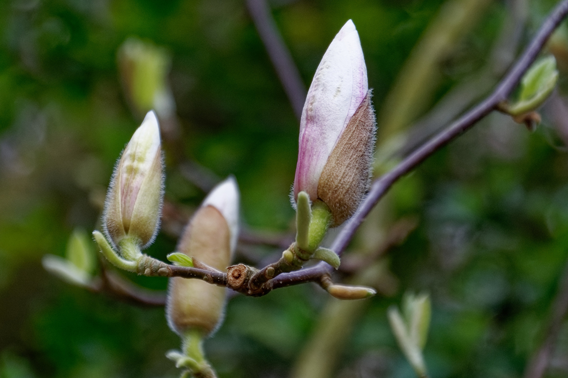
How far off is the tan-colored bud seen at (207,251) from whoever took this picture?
26.2 cm
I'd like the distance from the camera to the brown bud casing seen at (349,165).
22.3 cm
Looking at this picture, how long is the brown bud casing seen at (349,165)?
3.7 cm
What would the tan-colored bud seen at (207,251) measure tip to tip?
5.0 cm
